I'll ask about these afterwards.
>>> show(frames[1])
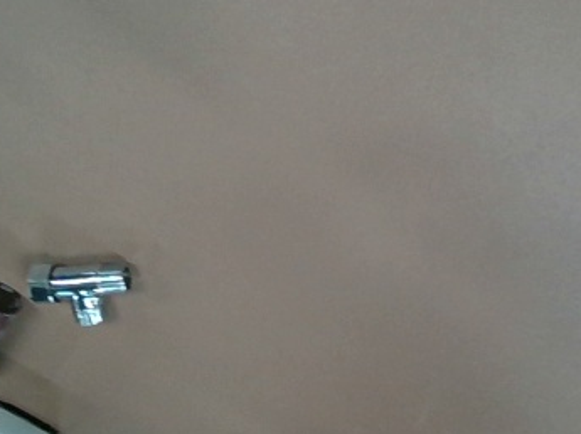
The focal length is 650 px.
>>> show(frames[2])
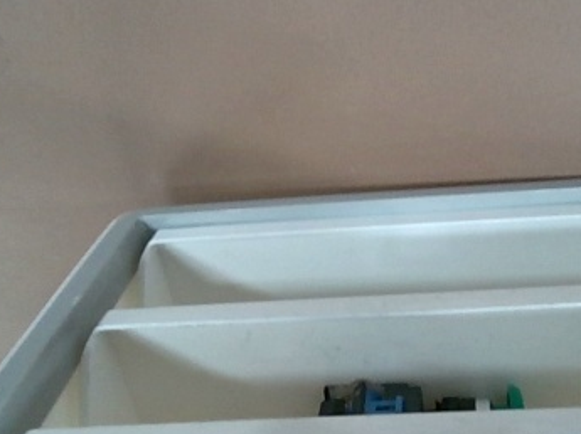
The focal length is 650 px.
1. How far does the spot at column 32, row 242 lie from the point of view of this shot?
36.0 centimeters.
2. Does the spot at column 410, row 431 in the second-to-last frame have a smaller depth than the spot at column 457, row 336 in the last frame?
No.
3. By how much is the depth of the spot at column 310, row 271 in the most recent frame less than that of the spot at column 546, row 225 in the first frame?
8.5 centimeters.
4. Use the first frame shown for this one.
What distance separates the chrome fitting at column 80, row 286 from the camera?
40.9 centimeters.
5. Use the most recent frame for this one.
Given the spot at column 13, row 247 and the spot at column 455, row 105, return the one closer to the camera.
The spot at column 455, row 105.
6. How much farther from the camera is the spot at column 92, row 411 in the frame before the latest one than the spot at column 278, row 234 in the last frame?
16.0 centimeters.
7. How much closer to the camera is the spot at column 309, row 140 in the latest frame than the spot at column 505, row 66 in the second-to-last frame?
5.7 centimeters.
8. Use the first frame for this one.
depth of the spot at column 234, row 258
41.6 centimeters.
